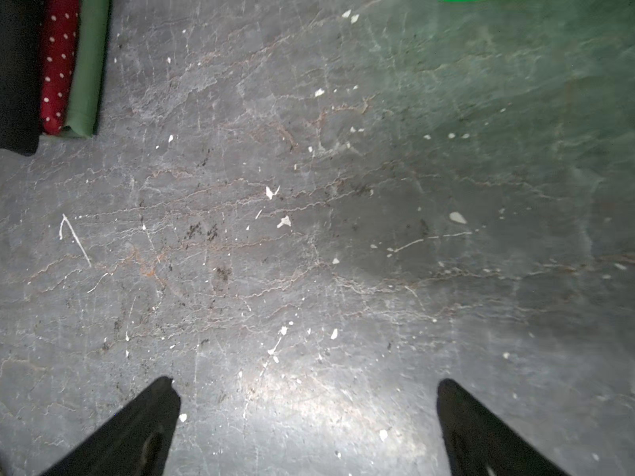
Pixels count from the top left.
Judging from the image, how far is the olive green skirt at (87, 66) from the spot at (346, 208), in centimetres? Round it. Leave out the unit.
28
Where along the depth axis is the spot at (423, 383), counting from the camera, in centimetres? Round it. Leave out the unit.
16
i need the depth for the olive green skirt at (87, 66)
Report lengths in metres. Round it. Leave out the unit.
0.25
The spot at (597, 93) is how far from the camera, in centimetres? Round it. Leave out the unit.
14
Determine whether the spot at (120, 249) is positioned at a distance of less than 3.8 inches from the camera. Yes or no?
No.
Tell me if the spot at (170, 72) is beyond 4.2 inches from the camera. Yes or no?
Yes.
